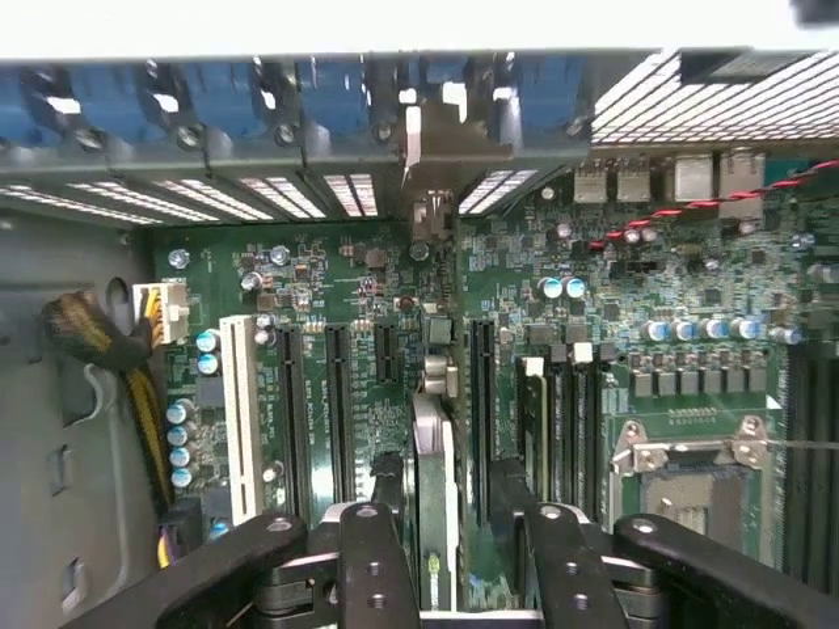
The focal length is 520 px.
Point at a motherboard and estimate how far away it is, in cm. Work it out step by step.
Pixel: (619, 321)
Opposite edges: (166, 416), (788, 366)
Size in pixels = sqrt((788 - 166)^2 + (416 - 366)^2) = 624 px
Actual size: about 27.4 cm
Depth = focal length * actual size / size in pixels = 520 * 27.4 / 624 = 22.8 cm
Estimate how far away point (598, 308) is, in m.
0.23
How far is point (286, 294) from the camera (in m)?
0.22
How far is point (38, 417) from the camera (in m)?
0.15
